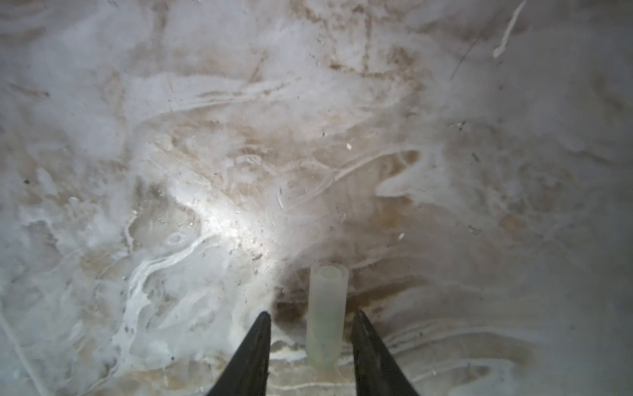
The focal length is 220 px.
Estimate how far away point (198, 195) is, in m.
0.096
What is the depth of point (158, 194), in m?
0.097
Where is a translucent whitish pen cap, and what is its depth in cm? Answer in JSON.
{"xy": [328, 277], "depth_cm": 9.6}
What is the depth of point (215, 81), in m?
0.087
